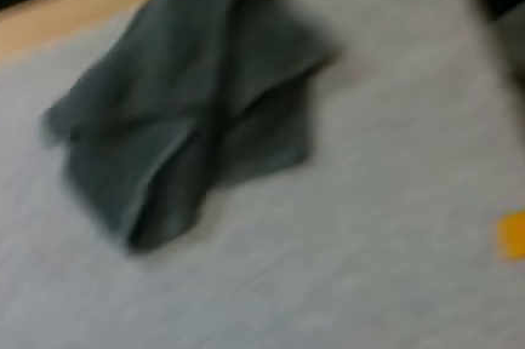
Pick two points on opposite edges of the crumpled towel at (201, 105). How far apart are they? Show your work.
Physical size ≈ 19.8 cm
Opposite edges: (98, 219), (288, 12)
Size in pixels = √((288 − 98)² + (219 − 12)²) = 281 px
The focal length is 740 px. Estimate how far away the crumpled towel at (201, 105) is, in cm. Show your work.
Distance from the camera = focal length × physical size / size in pixels = 740 × 19.8 / 281 = 52.1 cm
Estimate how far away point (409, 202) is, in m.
0.466
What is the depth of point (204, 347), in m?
0.449
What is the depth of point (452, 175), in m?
0.469
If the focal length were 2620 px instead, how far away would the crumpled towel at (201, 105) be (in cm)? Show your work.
Distance from the camera = focal length × physical size / size in pixels = 2620 × 19.8 / 281 = 184.6 cm
